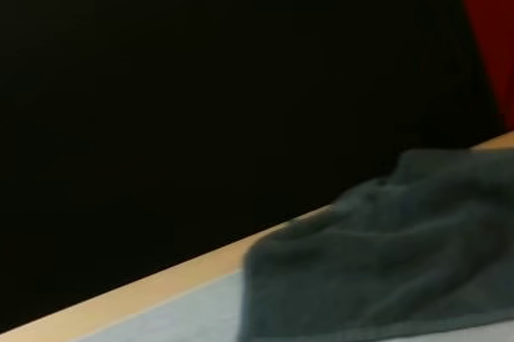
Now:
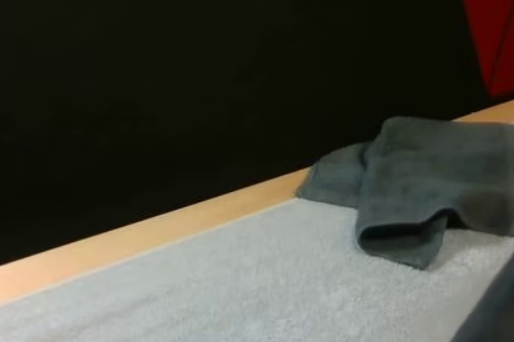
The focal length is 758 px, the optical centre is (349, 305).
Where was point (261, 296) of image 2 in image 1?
hidden
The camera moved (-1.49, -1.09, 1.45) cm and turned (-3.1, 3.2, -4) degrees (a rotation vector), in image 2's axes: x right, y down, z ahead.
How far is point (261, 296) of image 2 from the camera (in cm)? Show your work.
In image 1: hidden, so can't triangulate
Estimated depth ~ 62.1 cm
